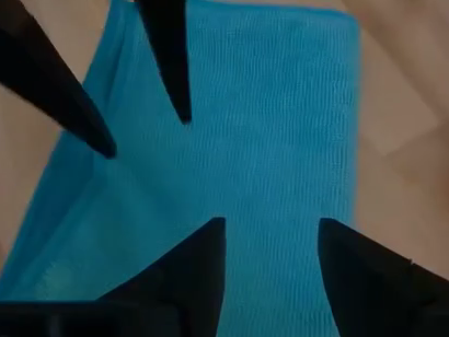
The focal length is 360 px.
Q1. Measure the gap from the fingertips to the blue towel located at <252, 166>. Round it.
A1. 9 centimeters

